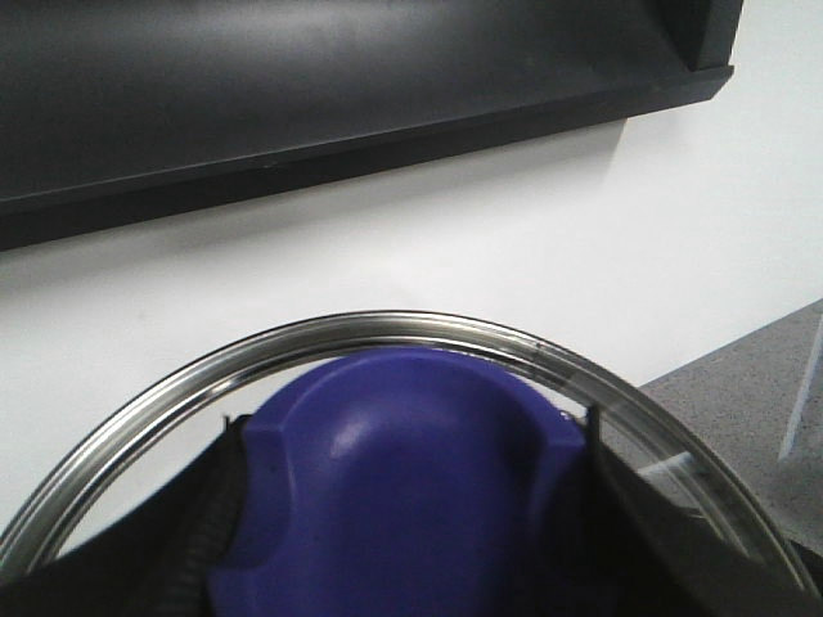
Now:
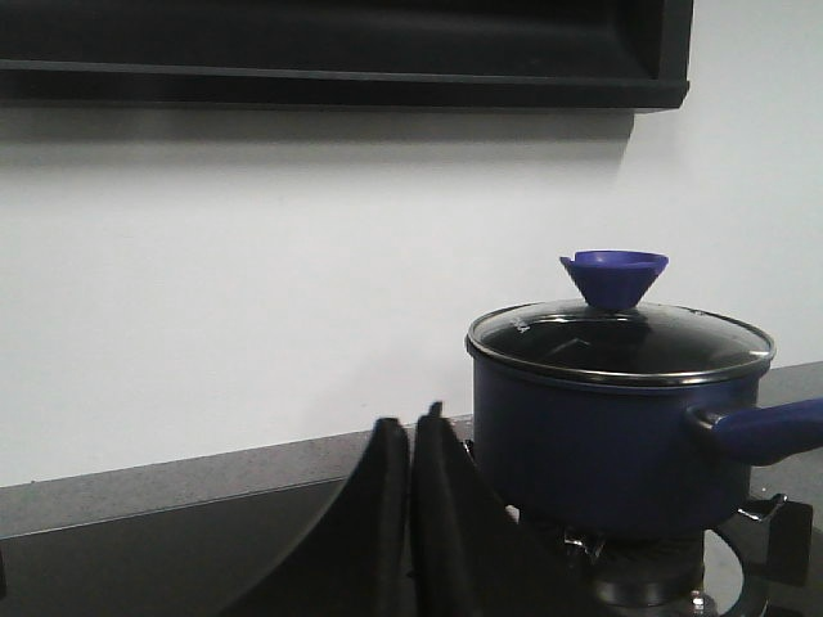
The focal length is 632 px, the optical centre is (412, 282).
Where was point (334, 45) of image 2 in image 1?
[206, 82]
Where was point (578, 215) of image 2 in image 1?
[558, 235]
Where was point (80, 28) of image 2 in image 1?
out of view
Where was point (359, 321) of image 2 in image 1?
hidden
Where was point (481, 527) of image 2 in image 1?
on the gripper
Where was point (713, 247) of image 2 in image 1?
[698, 236]
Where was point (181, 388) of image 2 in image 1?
hidden
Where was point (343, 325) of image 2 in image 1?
hidden
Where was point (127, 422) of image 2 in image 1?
out of view
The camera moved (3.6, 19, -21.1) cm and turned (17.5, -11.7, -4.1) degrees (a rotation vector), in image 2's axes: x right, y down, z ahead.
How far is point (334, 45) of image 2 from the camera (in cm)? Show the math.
Match in image 1: (206, 82)
Lens distortion: small
With the camera's turn undone = (206, 82) rotated by (-17.5, 11.7, 4.1) degrees = (355, 277)
Parallax in y = 277 - 45 = 232 px
Pixels from centre = 277 - 282 = -5 px
Depth = (focal length * move down - pixels from centre * move ahead) / parallax = (632 * 19 - (-5) * (-21.1)) / 232 = (12008 - 105.5) / 232 = 11902.5 / 232 = 51.3 cm
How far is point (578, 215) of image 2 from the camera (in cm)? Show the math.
Match in image 1: (558, 235)
Lens distortion: small
With the camera's turn undone = (558, 235) rotated by (-17.5, 11.7, 4.1) degrees = (706, 452)
Parallax in y = 452 - 215 = 237 px
Pixels from centre = 452 - 282 = 170 px
Depth = (focal length * move down - pixels from centre * move ahead) / parallax = (632 * 19 - 170 * (-21.1)) / 237 = (12008 - (-3587)) / 237 = 15595 / 237 = 65.8 cm
